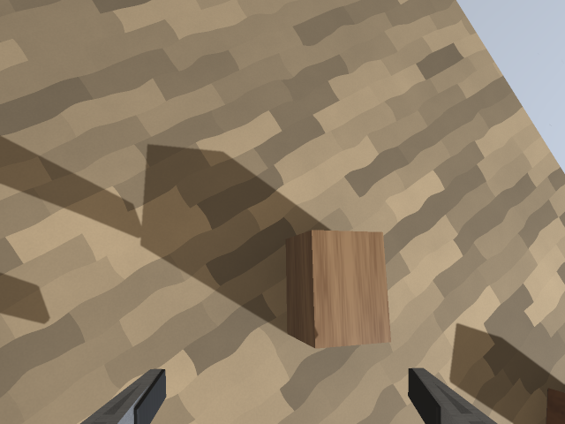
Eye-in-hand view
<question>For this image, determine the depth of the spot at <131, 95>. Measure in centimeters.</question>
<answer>15 cm</answer>
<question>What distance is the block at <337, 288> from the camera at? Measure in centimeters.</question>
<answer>13 cm</answer>
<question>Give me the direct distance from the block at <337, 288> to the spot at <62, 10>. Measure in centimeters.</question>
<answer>18 cm</answer>
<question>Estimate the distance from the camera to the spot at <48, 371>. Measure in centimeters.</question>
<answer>13 cm</answer>
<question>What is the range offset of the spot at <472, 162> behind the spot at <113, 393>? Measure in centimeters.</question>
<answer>8 cm</answer>
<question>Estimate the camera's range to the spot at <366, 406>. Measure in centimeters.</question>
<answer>16 cm</answer>
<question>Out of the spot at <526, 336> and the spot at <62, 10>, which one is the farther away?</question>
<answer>the spot at <526, 336></answer>
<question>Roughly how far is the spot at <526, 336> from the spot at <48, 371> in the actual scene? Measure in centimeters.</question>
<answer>25 cm</answer>
